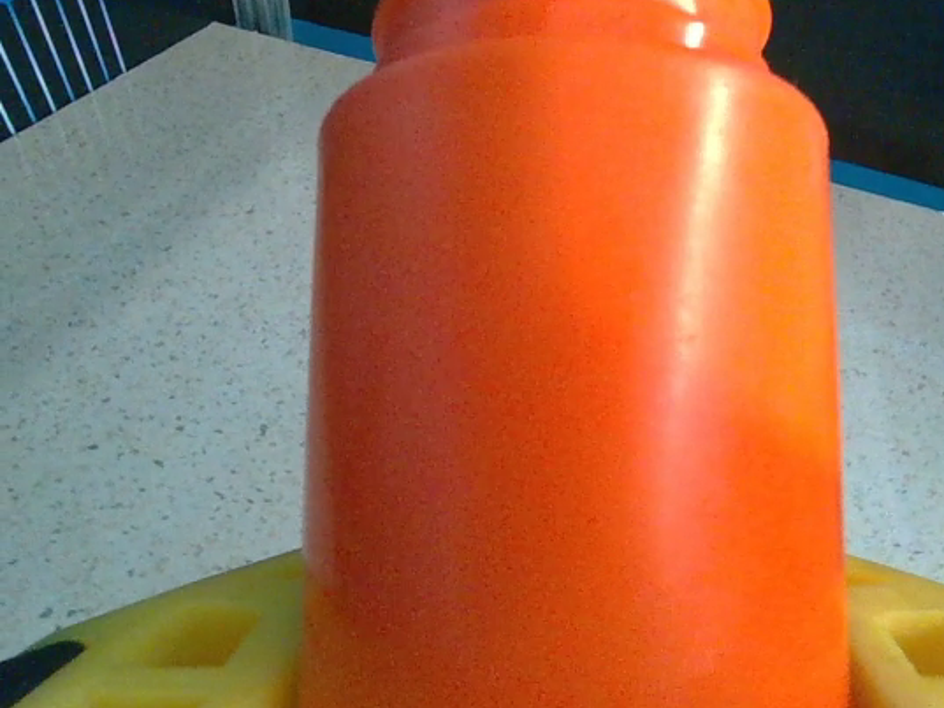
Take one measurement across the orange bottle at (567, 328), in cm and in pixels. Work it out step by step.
Real size ≈ 4.5 cm
Edges: (313, 328), (835, 328)
Apparent size = 835 - 313 = 522 px
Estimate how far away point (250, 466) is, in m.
0.32
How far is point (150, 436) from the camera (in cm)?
32.5
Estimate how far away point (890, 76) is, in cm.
58.3
